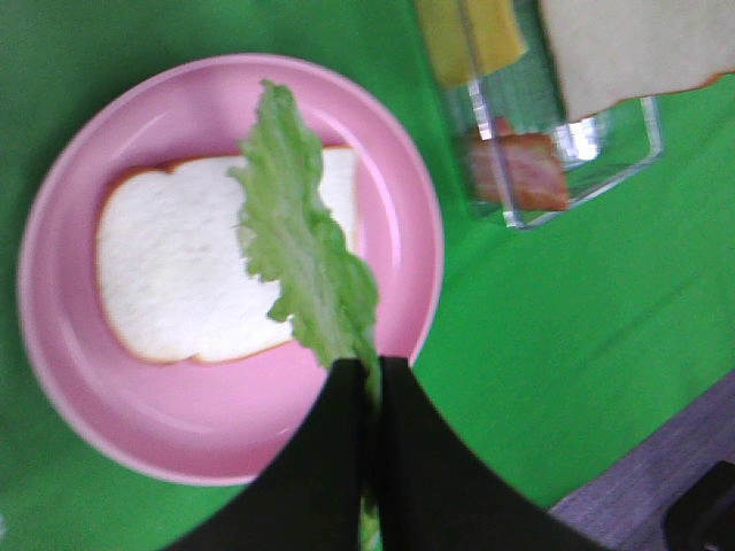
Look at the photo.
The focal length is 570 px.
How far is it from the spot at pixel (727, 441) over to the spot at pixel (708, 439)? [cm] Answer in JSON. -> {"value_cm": 9.4}
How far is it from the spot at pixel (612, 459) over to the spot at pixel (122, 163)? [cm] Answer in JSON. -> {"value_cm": 41.9}
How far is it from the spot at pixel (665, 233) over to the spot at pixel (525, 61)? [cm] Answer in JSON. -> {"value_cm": 19.6}
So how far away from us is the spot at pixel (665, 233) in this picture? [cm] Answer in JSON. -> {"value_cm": 46.8}
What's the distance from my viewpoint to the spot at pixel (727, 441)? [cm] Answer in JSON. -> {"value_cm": 170.0}
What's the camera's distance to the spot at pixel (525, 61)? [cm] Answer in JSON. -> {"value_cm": 38.7}
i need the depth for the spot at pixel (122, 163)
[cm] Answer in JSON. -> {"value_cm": 27.1}
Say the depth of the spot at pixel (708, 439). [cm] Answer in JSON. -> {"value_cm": 166.0}
